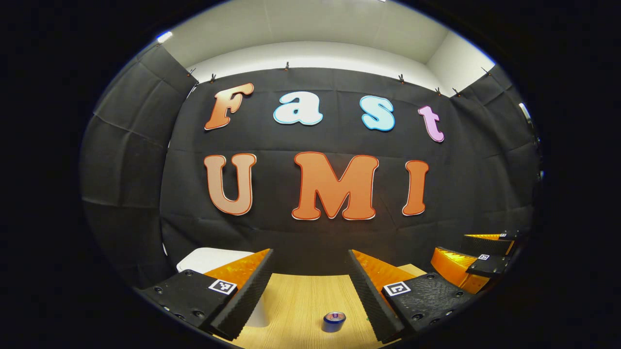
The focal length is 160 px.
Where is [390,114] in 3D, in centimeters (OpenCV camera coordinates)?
(46.1, -41.2, 73.7)

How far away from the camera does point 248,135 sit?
733 millimetres

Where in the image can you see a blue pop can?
(334, 321)

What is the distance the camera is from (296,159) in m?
0.687

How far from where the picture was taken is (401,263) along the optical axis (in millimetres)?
673

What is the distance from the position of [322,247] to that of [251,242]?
0.360m

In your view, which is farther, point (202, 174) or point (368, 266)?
point (202, 174)

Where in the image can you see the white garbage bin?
[208, 258]

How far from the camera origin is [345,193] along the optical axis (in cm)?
67.7

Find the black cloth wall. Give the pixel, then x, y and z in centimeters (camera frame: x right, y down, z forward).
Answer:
(310, 232), at (0.2, 29.4, 68.3)

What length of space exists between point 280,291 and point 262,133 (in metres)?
0.918

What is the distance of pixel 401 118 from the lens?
0.730m

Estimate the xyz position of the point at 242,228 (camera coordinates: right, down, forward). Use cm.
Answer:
(-34.3, 29.3, 69.2)

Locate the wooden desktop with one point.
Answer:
(300, 300)

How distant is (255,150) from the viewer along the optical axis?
0.710m

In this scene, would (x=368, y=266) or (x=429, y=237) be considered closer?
(x=368, y=266)

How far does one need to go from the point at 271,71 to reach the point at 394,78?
911 millimetres

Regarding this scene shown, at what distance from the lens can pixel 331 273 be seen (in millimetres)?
694

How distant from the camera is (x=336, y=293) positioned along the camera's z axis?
0.542 meters

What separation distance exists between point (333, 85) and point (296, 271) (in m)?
1.252
